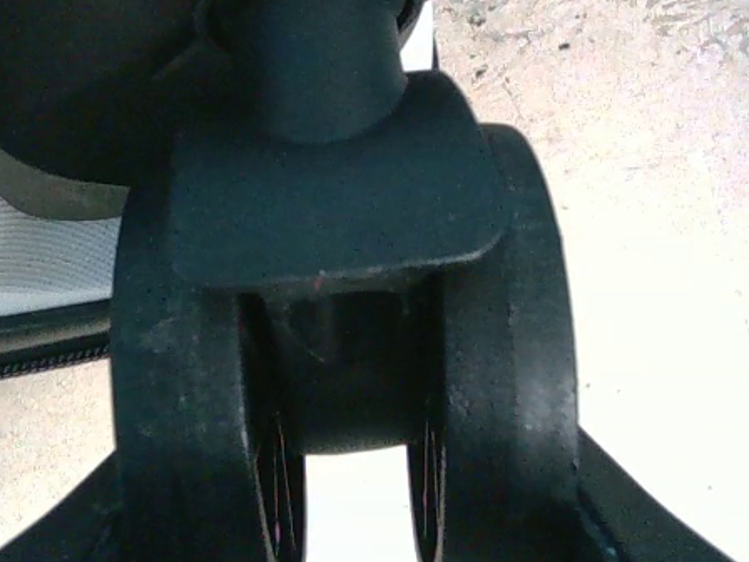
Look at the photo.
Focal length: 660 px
**Question:** how much distance between gripper fingers and the black double wheel at (346, 335)
**Answer:** 0.030 m

